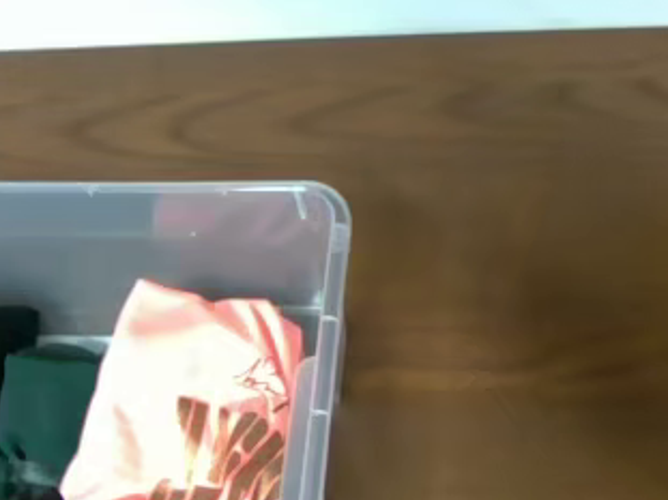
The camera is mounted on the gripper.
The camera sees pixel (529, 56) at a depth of 61.7cm.
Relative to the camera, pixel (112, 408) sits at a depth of 41.9cm.
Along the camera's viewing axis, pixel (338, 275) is 37.3cm out.
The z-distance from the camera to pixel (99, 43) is 70.4cm.
